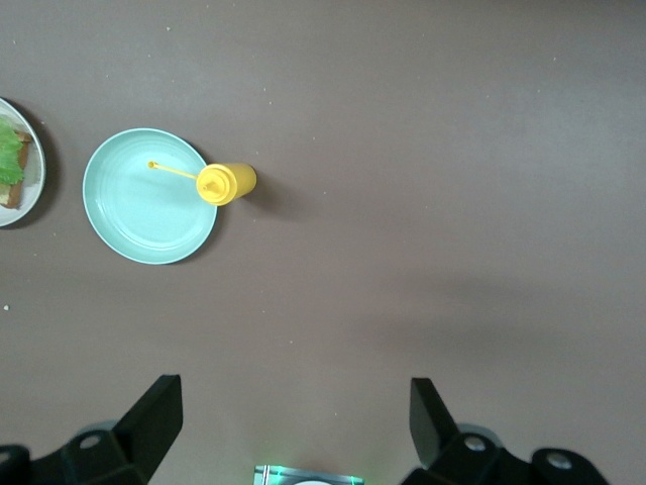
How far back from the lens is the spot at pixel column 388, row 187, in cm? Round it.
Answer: The depth is 58 cm.
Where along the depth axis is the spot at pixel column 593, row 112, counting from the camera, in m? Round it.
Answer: It's 0.55 m away.
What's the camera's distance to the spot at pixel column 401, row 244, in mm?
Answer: Close to 596 mm.
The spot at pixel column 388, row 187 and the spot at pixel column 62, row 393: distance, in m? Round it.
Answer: Looks like 0.64 m.
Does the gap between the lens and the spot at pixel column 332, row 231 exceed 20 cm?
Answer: yes
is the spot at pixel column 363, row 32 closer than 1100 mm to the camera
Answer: yes
